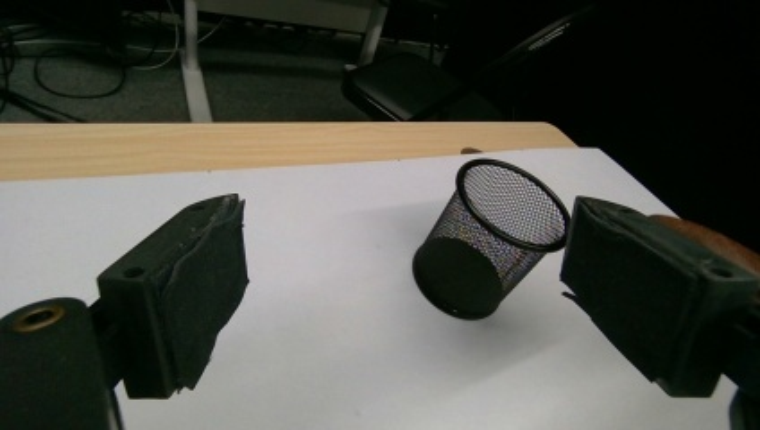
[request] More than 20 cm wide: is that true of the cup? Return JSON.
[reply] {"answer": false}
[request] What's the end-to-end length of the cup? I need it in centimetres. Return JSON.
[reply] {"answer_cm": 12.8}
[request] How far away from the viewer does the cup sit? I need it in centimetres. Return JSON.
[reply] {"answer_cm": 25.6}
